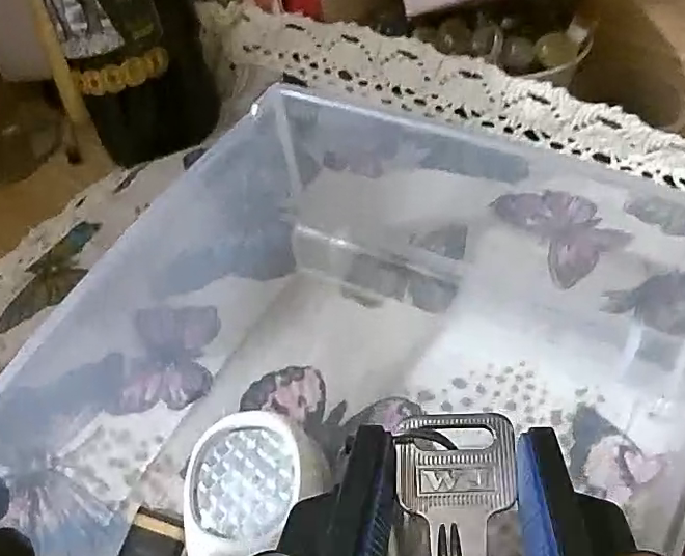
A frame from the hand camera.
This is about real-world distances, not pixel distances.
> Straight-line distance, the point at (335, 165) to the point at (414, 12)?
11.8 cm.
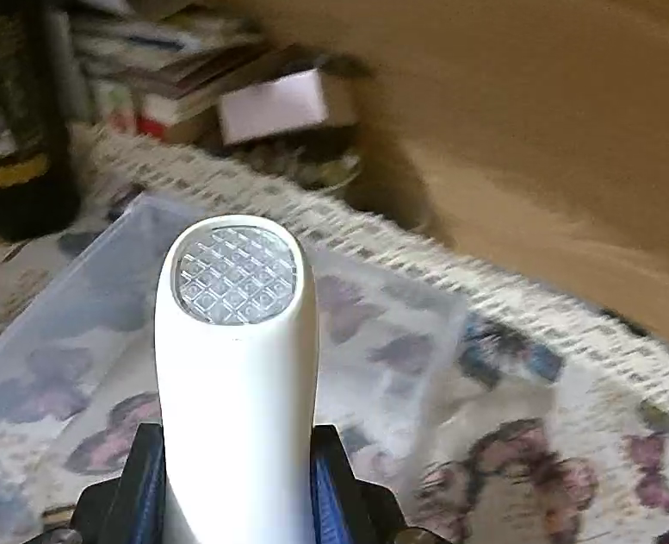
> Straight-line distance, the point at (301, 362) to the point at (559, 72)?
29.9 cm.
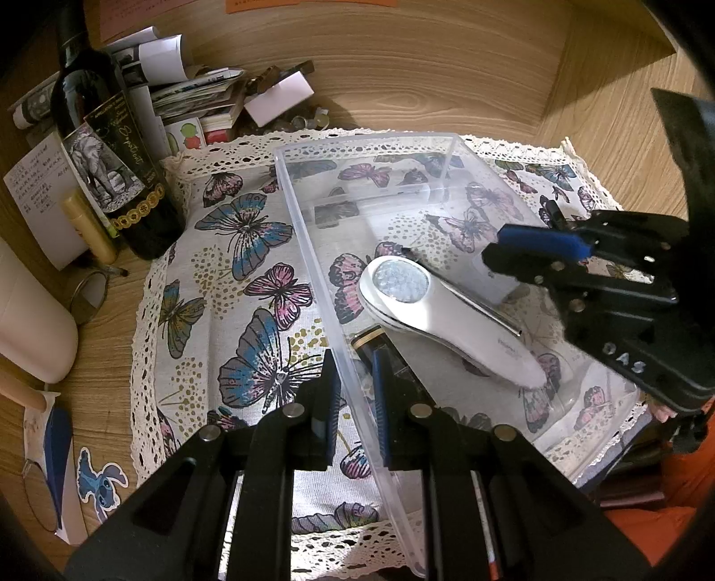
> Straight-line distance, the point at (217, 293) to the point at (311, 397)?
14.6 cm.
